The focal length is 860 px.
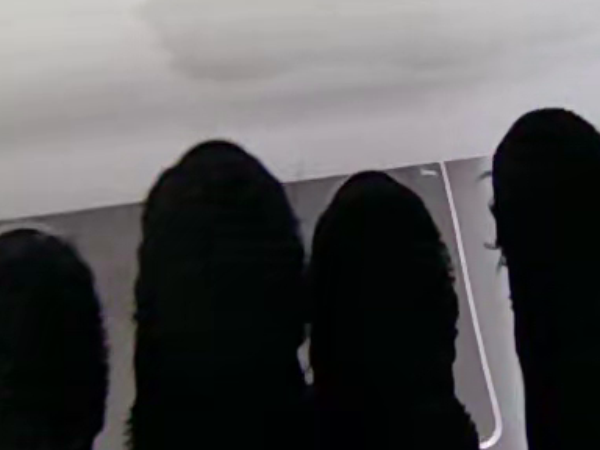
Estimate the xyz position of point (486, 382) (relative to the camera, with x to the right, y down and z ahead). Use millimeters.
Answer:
(102, 84, 454)

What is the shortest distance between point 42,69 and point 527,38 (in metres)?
0.136

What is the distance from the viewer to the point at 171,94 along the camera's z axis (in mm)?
254

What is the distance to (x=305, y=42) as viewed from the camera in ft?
0.743

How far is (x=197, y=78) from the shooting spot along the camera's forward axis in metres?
0.244

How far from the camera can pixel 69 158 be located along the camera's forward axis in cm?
31.4

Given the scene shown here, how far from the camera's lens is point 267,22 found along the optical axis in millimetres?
207

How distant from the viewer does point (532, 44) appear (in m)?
0.256

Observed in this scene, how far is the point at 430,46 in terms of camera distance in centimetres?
24.5

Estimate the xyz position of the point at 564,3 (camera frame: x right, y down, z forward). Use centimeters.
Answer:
(7.2, -6.1, 22.2)

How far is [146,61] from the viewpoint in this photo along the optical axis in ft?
0.732

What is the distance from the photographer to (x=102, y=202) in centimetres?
40.2

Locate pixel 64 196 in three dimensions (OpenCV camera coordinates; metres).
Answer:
(-0.094, -0.013, 0.374)

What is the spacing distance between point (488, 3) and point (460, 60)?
5.2 cm
